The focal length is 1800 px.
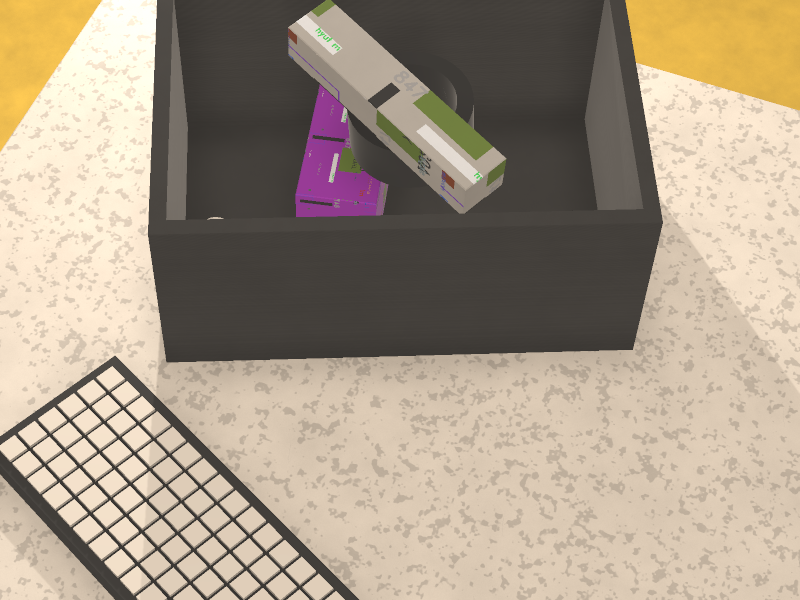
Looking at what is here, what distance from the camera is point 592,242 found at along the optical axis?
1350 mm

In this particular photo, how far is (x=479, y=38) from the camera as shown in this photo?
152.0cm

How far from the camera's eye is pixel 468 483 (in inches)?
54.97

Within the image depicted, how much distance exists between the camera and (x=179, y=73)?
150.5cm

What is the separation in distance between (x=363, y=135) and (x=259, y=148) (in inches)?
6.87

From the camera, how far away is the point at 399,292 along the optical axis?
1.390 m

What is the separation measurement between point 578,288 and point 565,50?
24.7 centimetres

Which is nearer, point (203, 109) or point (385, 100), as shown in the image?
point (385, 100)

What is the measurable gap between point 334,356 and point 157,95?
253 millimetres

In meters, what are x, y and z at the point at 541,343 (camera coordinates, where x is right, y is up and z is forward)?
(0.115, -0.035, 1.458)

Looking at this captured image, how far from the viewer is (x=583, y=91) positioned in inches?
62.26

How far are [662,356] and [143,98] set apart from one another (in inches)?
20.50

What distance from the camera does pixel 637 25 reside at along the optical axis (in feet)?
9.400

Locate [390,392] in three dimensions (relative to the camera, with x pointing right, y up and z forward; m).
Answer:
(-0.008, -0.074, 1.443)

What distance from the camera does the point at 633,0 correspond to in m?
2.897

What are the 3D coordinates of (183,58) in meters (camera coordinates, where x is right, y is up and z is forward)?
(-0.183, 0.204, 1.522)

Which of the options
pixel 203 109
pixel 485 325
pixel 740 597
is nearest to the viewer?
pixel 740 597

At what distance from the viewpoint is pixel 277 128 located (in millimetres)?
1596

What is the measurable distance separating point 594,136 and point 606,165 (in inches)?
2.58

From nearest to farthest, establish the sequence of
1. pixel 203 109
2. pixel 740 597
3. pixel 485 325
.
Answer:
pixel 740 597
pixel 485 325
pixel 203 109

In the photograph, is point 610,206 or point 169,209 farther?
point 610,206
